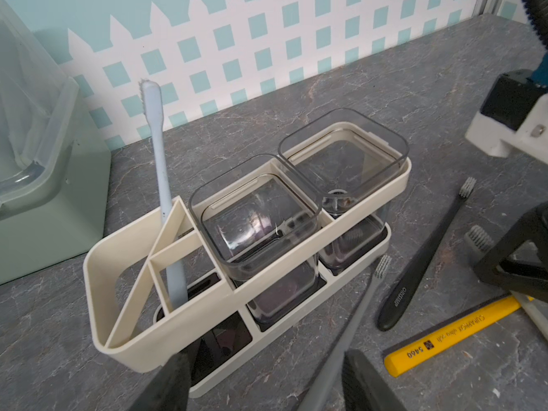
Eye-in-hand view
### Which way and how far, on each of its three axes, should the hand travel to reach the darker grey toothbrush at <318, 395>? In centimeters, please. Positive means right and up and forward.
(4.0, -11.9, 6.4)

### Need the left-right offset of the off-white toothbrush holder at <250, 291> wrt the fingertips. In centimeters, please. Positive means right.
-0.8

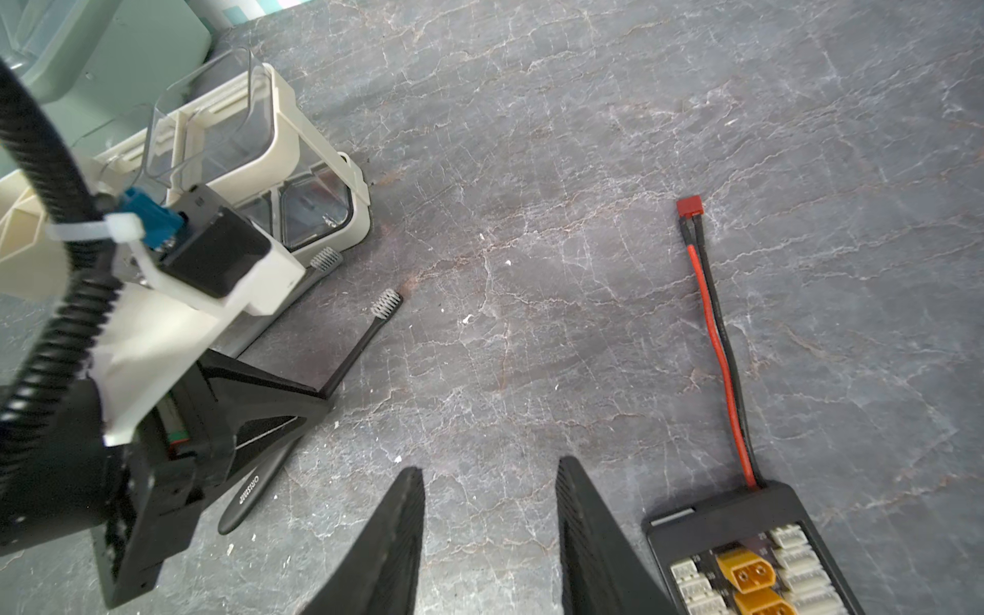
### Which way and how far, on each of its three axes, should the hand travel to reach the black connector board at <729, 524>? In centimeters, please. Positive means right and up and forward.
(11.1, -6.8, 3.5)

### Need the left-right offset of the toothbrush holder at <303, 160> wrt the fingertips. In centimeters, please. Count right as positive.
-11.9

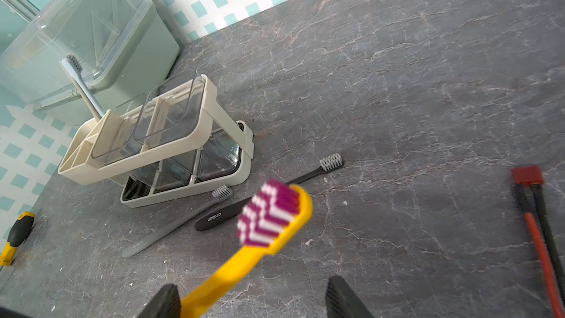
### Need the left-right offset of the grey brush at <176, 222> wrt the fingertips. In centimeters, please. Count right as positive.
-9.7

